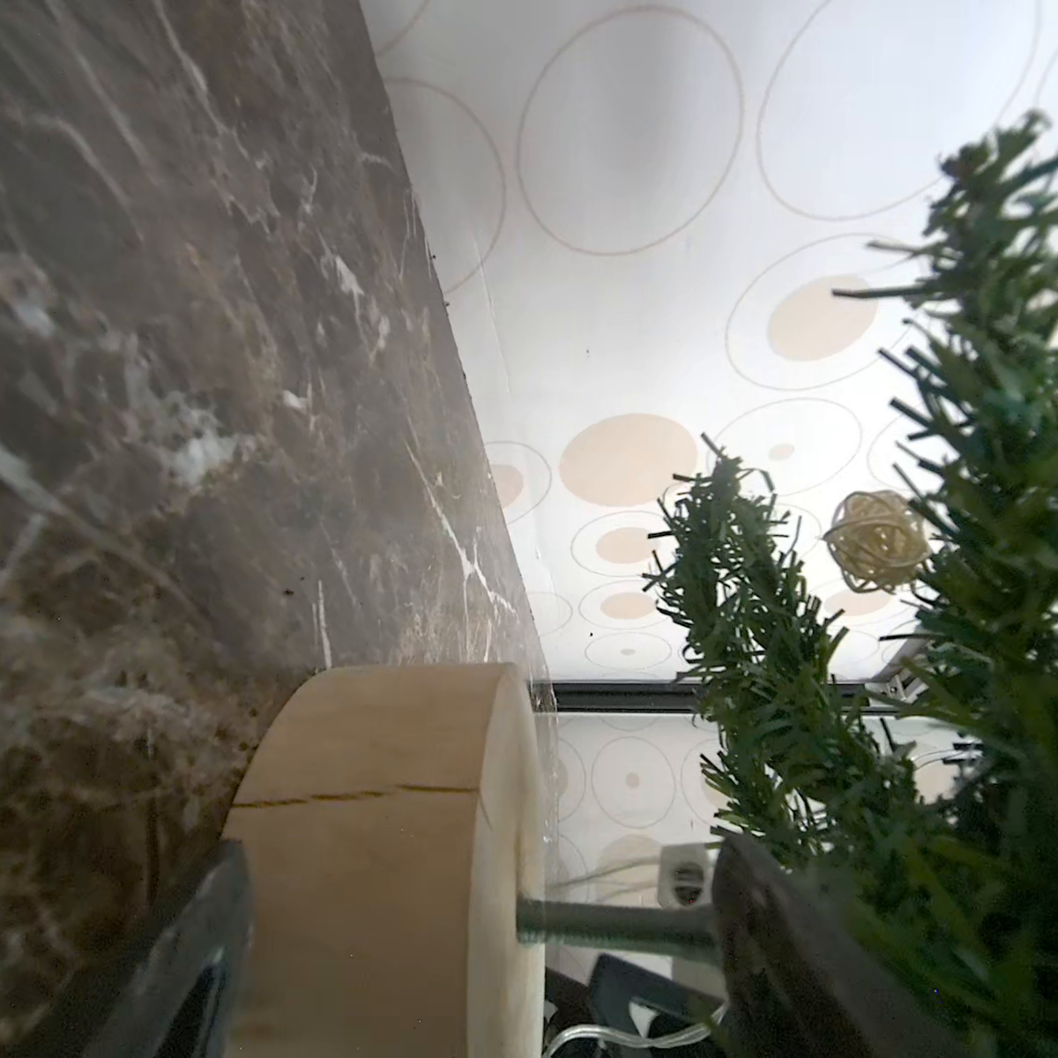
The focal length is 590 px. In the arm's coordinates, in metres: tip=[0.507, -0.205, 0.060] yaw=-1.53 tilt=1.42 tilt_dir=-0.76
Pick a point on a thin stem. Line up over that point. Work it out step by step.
Thin stem: at (609, 919)
Where the gripper would land: (344, 857)
Gap right in the picture ≈ 0.055 m
Gap up in the picture ≈ -0.021 m
Picture right, in the arm's axes = (cos(yaw), sin(yaw)) = (cos(-1.53), sin(-1.53)) = (0.041, -0.999)
Picture up, in the arm's axes = (-sin(yaw), cos(yaw)) = (0.999, 0.041)
Move = gap right × picture right + gap up × picture up = 0.055 × (0.041, -0.999) + (-0.021) × (0.999, 0.041) = (-0.019, -0.056) m
Target = tip + move = (0.507, -0.205) + (-0.019, -0.056) = (0.488, -0.261) m
Distance to move = √((-0.019)² + (-0.056)²) = 0.059 m
Lined up before the move (within 0.02 m)? 0.059 ≥ 0.02, so no
